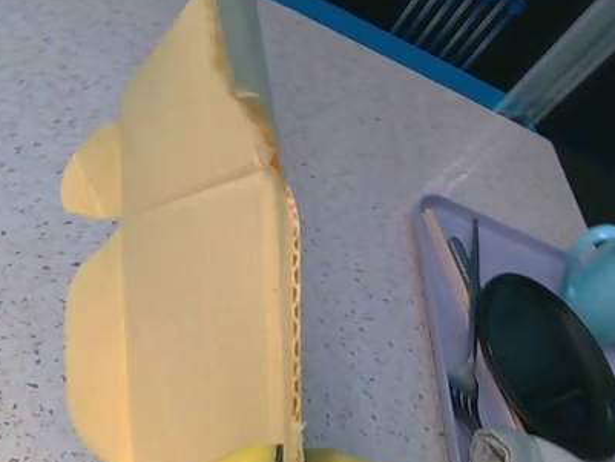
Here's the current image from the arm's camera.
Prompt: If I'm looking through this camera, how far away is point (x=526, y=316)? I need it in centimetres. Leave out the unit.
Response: 47.3

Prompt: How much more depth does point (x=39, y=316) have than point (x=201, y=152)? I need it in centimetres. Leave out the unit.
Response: 15.6

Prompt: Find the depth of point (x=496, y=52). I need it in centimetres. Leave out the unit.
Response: 76.8

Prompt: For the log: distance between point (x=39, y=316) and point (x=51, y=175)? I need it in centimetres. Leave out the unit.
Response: 9.4

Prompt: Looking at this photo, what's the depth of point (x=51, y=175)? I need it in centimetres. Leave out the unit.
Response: 34.6

